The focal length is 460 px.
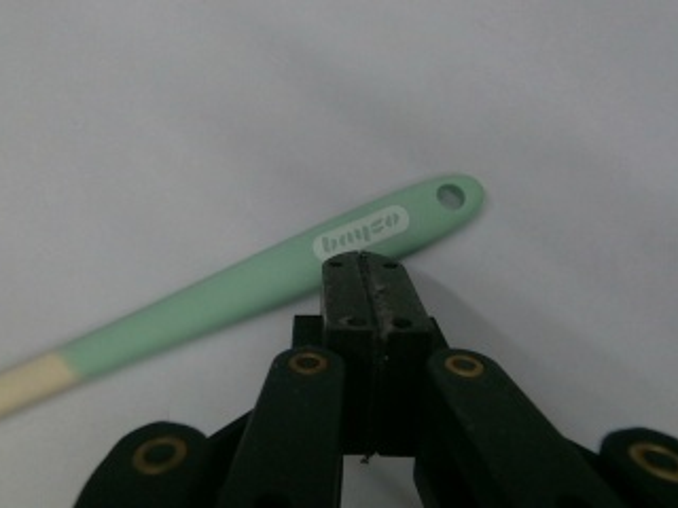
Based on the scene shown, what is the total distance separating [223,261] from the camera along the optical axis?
12.0 centimetres

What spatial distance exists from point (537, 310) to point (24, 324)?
0.132 metres

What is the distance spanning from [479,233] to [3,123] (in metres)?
0.139

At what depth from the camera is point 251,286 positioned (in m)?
0.115

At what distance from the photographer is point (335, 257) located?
0.102 metres

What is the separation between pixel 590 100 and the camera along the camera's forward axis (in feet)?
0.448

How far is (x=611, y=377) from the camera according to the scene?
117 mm

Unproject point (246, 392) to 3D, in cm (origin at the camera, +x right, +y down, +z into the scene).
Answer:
(-2.3, 3.4, 11.3)

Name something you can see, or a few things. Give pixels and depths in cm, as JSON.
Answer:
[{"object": "pastry brush", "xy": [215, 295], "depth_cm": 11.4}]

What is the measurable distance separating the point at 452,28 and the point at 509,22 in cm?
1.8

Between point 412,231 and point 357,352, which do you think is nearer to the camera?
point 357,352

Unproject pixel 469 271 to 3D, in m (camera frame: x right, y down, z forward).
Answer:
(0.034, 0.005, 0.122)

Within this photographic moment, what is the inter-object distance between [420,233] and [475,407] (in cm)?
6.5

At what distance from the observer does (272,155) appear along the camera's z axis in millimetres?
128

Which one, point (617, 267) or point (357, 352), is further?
point (617, 267)

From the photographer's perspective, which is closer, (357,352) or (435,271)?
(357,352)

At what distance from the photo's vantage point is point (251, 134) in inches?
5.11

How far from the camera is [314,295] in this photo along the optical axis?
110 mm
